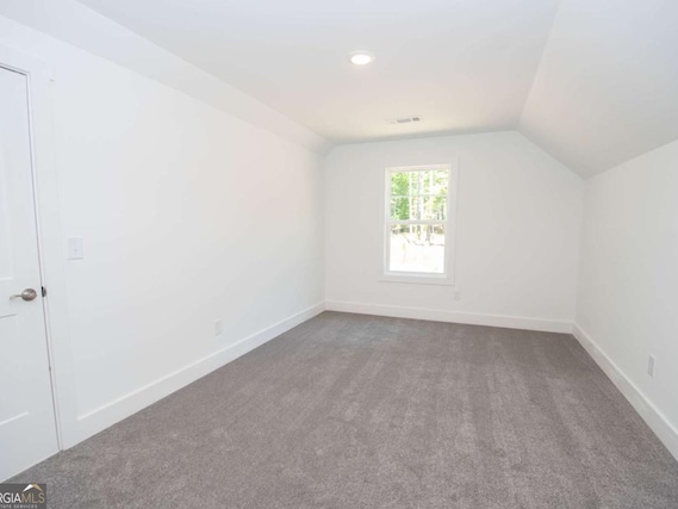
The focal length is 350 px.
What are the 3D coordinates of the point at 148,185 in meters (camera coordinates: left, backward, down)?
(1.32, -2.48, -0.48)

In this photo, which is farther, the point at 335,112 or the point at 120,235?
the point at 335,112

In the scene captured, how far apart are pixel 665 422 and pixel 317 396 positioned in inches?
86.0

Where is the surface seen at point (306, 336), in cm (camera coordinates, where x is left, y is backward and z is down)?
(36, -400, 94)

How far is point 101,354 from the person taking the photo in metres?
2.22

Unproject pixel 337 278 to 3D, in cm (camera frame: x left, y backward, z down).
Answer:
(1, -516, 35)

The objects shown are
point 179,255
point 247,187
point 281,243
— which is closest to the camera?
point 179,255

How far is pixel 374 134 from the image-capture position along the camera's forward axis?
4.29 m

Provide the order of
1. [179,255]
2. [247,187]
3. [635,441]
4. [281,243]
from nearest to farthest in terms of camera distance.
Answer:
[635,441], [179,255], [247,187], [281,243]

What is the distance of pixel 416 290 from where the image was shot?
4760 mm

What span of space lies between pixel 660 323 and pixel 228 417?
2.86 m

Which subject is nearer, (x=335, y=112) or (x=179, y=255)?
(x=179, y=255)

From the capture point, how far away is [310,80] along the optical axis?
2709 mm

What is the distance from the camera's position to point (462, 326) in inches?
173

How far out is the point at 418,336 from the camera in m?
4.00

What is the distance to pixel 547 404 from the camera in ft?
8.03

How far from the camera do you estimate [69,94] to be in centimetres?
201

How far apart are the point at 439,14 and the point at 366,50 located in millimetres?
528

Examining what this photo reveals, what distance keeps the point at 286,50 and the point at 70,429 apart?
2.62 meters

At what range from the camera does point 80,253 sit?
2.09 m

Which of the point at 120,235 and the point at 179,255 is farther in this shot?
the point at 179,255

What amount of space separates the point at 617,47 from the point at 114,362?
3328 mm

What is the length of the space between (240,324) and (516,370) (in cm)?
259
